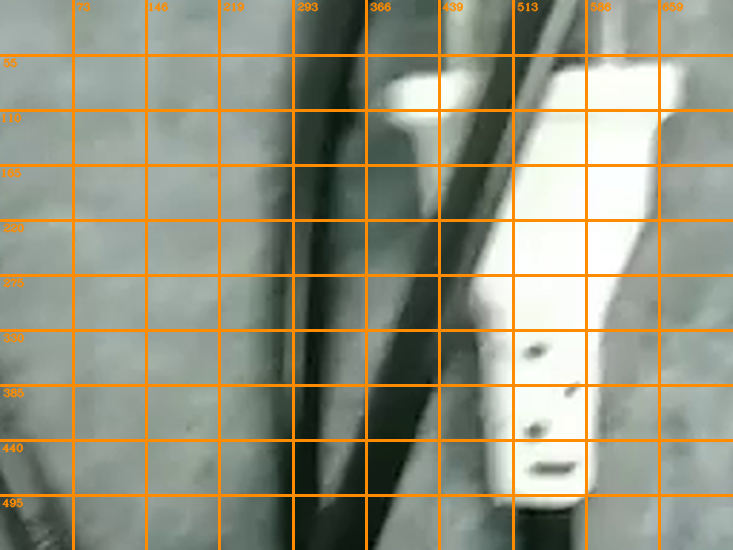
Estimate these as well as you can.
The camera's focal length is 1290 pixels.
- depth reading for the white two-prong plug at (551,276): 11 cm
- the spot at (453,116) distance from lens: 11 cm
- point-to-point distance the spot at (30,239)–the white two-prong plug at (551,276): 5 cm
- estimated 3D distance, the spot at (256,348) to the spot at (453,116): 3 cm
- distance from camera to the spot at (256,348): 13 cm
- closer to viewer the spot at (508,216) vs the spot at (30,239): the spot at (508,216)
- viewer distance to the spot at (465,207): 11 cm
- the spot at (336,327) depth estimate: 12 cm
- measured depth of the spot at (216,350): 13 cm
